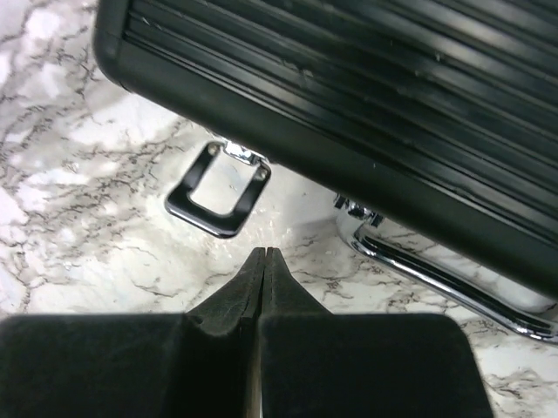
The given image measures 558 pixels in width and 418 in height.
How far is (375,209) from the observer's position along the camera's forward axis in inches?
3.80

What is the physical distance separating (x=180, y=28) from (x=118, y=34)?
0.02m

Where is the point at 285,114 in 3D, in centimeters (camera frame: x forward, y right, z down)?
(9.1, 0.1, -2.6)

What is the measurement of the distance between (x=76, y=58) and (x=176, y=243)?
0.11 m

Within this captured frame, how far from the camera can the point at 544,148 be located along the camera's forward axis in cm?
7.9

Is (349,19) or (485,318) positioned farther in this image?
(485,318)

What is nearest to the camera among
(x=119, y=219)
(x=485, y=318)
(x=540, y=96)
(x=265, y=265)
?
(x=540, y=96)

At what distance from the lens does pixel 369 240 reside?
0.16 metres

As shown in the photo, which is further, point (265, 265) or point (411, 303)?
point (411, 303)

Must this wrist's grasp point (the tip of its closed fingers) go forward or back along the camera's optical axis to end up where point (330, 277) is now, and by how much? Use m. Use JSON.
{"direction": "forward", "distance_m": 0.025}

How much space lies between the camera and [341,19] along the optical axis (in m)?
0.08

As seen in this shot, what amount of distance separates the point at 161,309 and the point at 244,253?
0.07 m

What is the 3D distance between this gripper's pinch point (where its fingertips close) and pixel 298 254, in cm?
3.0

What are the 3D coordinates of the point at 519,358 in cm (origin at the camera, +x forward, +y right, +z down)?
(16.3, 11.5, 7.1)

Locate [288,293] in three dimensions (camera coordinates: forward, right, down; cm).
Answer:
(9.3, 0.2, 2.3)

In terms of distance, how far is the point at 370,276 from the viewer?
0.17m

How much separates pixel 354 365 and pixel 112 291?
0.22 metres

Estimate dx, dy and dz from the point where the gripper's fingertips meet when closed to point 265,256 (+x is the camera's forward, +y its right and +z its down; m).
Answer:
(-0.017, 0.000, -0.002)

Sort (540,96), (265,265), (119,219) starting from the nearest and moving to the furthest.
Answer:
(540,96) → (265,265) → (119,219)

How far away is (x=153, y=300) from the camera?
210mm

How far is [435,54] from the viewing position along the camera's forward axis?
7.8 centimetres

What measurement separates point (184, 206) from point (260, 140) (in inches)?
1.21

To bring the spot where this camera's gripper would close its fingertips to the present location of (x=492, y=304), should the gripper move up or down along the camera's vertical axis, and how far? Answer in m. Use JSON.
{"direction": "down", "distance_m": 0.022}

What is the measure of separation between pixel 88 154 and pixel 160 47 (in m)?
0.12

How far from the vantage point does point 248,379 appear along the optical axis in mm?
64

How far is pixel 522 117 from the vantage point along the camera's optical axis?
0.256 ft
